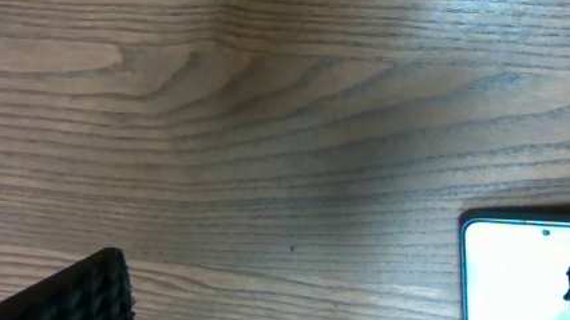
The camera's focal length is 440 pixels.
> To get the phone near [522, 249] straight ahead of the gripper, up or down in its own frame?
down
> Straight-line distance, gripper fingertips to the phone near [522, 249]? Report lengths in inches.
roughly 5.8 in
